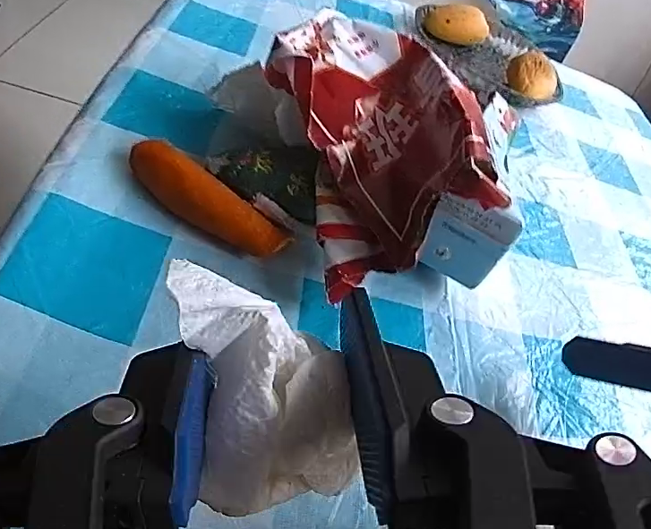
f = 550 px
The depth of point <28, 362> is 16 cm.
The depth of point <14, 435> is 14 cm.
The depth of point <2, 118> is 81 cm.
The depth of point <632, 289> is 30 cm.
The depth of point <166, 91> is 28 cm.
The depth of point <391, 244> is 21 cm.
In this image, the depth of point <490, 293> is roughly 26 cm.
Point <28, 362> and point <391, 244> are 14 cm apart.
